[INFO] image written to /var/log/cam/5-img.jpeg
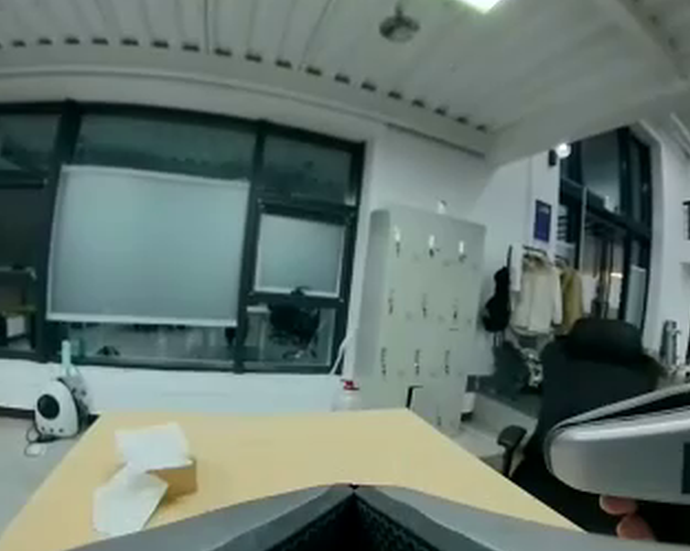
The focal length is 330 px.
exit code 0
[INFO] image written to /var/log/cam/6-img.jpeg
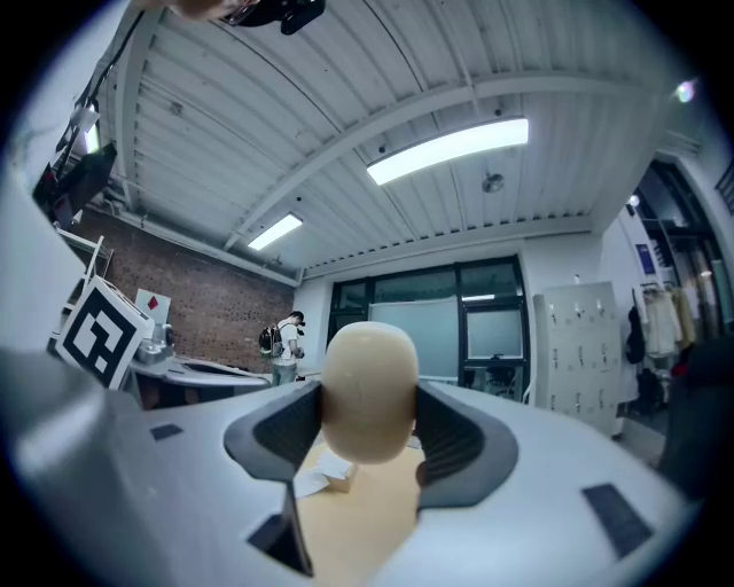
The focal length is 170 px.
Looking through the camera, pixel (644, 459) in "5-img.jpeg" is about 0.08 m away.
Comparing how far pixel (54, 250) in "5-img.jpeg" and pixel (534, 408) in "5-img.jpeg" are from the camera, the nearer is pixel (54, 250) in "5-img.jpeg".
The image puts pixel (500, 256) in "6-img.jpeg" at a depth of 2.16 m.
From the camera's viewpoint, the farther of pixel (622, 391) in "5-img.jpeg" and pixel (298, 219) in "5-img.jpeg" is pixel (298, 219) in "5-img.jpeg".
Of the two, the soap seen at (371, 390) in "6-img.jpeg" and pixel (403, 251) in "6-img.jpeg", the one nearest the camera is the soap seen at (371, 390) in "6-img.jpeg".
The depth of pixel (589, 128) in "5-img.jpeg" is 2.16 m.
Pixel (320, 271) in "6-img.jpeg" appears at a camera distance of 3.59 m.
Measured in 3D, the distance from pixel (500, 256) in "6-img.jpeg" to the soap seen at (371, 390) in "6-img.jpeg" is 2.91 m.
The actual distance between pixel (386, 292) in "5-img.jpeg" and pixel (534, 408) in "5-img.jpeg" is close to 1.70 m.
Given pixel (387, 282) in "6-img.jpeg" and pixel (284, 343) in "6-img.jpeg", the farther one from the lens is pixel (387, 282) in "6-img.jpeg".
